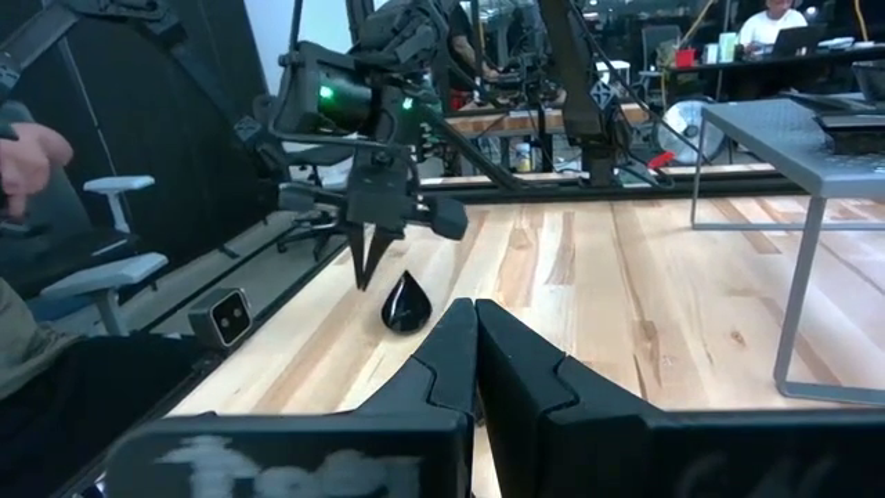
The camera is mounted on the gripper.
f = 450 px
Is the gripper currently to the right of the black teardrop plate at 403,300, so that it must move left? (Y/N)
Y
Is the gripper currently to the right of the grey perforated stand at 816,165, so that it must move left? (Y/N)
N
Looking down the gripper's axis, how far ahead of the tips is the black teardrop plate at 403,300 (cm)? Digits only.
28.8
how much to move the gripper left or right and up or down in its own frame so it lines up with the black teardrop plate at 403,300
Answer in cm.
4.7 to the left, then 13.9 down
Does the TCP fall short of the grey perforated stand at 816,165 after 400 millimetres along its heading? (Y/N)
N
